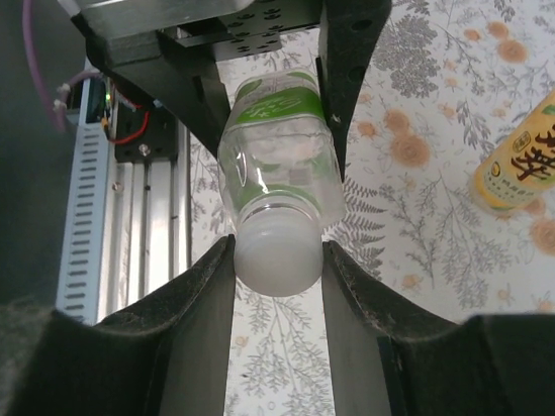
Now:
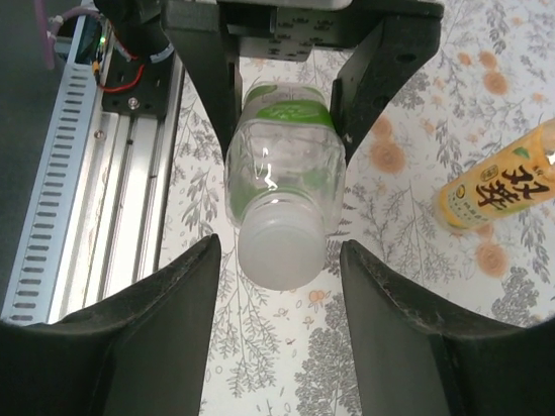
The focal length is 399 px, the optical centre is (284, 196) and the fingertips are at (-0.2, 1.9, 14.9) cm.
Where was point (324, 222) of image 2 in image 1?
[318, 221]
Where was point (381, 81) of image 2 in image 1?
[347, 54]
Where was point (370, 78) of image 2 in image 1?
[335, 53]
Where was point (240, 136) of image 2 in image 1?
[223, 147]
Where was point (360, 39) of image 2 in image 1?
[319, 15]
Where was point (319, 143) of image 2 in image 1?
[303, 135]
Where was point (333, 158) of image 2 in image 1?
[318, 147]
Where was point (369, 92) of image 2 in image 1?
[340, 67]
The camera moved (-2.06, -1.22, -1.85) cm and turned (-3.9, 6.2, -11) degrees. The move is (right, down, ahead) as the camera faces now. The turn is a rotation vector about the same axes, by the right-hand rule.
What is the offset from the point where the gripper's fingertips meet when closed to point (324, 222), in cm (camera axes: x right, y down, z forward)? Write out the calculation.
In image 1: (318, 221)
Lens distortion: small
Corrected for the turn = (318, 221) rotated by (3.9, -6.2, 11) degrees = (272, 196)
Parallax in x = 272 - 324 = -52 px
Pixels from centre = 272 - 284 = -12 px
Depth = (focal length * move right - pixels from centre * move ahead) / parallax = (399 * (-2.06) - (-12) * (-1.85)) / (-52) = (-821.94 - 22.2) / (-52) = -844.14 / (-52) = 16.2 cm
Right of the camera = (x - centre x) * depth / focal length = (324 - 284) * 16.2 / 399 = 1.6 cm
Down from the camera = (y - centre y) * depth / focal length = (222 - 196) * 16.2 / 399 = 1.1 cm
Offset = (right, down, depth) - fingertips = (1.6, 1.1, 16.2) - (-0.2, 1.9, 14.9) = (1.8, -0.8, 1.3) cm
If I closed now, would that point be between the fingertips? maybe
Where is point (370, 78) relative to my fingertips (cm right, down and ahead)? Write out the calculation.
In image 1: (335, 53)
Lens distortion: small
Corrected for the turn = (335, 53) rotated by (3.9, -6.2, 11) degrees = (322, 32)
Parallax in x = 322 - 370 = -48 px
Pixels from centre = 322 - 284 = 38 px
Depth = (focal length * move right - pixels from centre * move ahead) / parallax = (399 * (-2.06) - 38 * (-1.85)) / (-48) = (-821.94 - (-70.3)) / (-48) = -751.64 / (-48) = 15.7 cm
Right of the camera = (x - centre x) * depth / focal length = (370 - 284) * 15.7 / 399 = 3.4 cm
Down from the camera = (y - centre y) * depth / focal length = (78 - 196) * 15.7 / 399 = -4.6 cm
Offset = (right, down, depth) - fingertips = (3.4, -4.6, 15.7) - (-0.2, 1.9, 14.9) = (3.6, -6.5, 0.8) cm
If I closed now, would that point be between the fingertips? no
